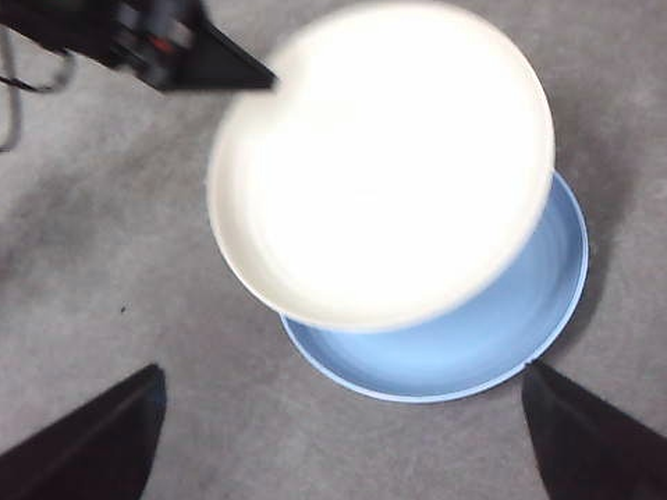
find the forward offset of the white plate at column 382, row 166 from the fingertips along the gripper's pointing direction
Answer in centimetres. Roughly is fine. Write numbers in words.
Twenty-five centimetres

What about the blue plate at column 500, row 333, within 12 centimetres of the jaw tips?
No

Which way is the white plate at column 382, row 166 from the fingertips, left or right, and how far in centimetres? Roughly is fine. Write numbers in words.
Two centimetres to the right

